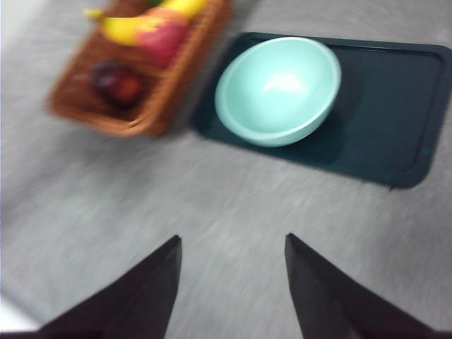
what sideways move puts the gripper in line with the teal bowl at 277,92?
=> right 5.3 cm
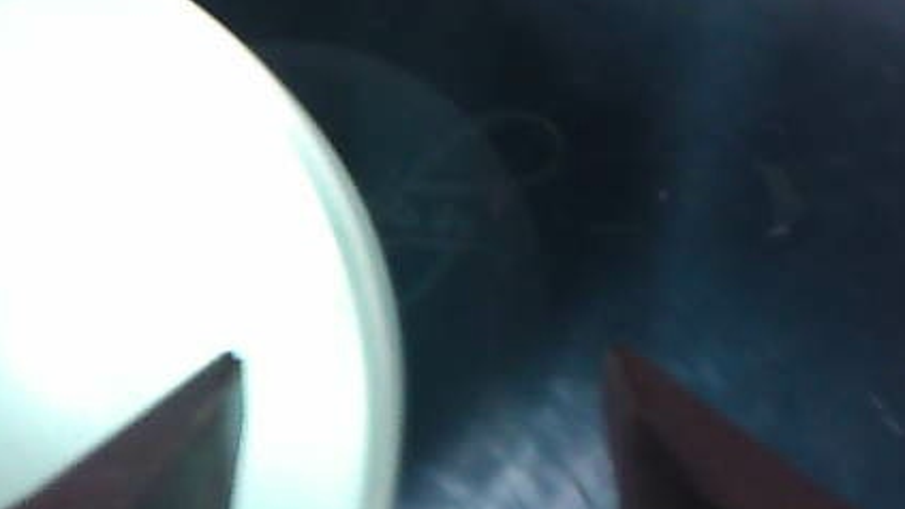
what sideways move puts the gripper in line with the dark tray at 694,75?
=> right 4.2 cm
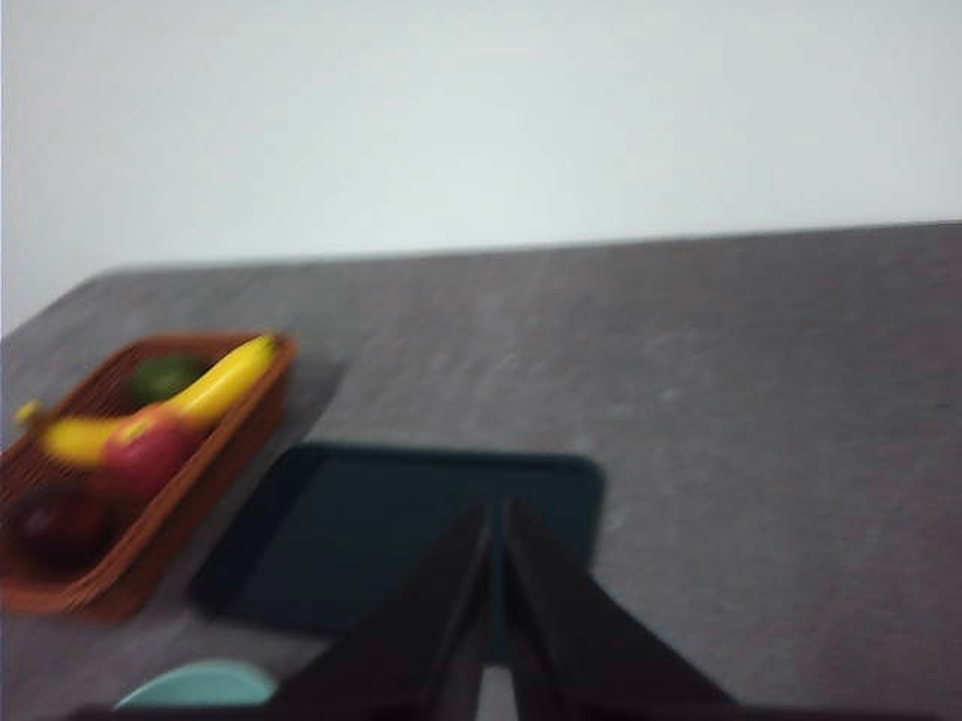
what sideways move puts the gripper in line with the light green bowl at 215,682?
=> left 14.6 cm
